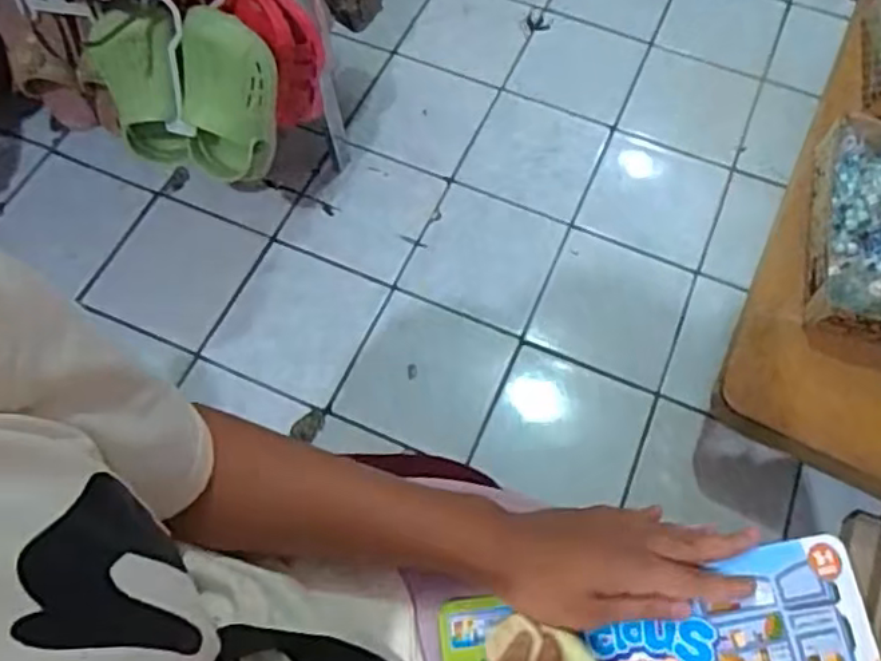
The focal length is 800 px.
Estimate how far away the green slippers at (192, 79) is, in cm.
87.0
